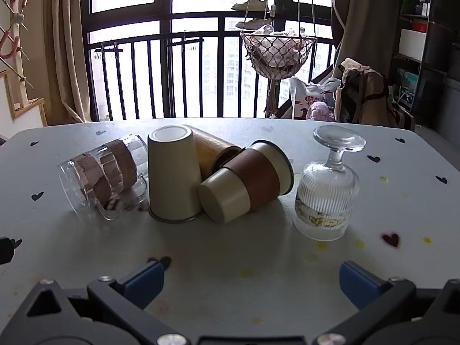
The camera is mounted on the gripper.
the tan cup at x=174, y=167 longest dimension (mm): 119
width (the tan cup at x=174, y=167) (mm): 62
